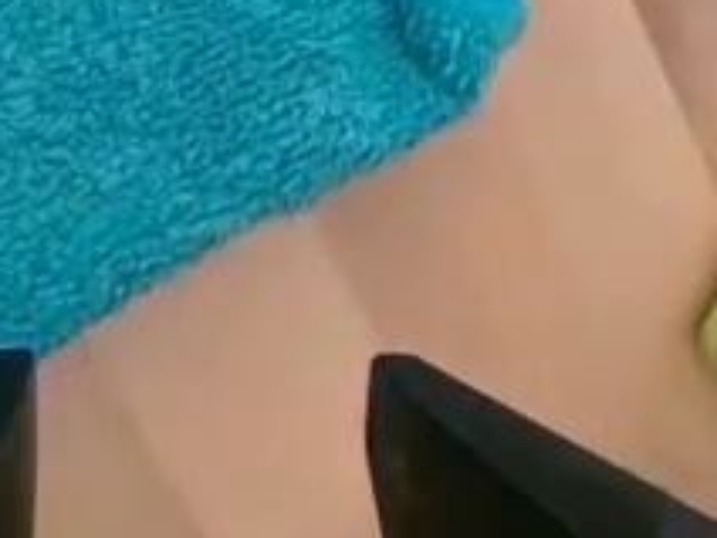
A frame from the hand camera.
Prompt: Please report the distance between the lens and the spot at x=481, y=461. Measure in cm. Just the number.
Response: 8.5

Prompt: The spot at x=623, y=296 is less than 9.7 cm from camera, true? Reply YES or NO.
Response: NO

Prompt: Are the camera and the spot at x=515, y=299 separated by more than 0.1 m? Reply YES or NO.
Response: YES

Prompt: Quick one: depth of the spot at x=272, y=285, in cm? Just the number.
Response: 18.9

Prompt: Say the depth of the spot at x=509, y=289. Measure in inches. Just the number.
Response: 8.8

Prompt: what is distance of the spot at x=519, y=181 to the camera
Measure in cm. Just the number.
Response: 22.4

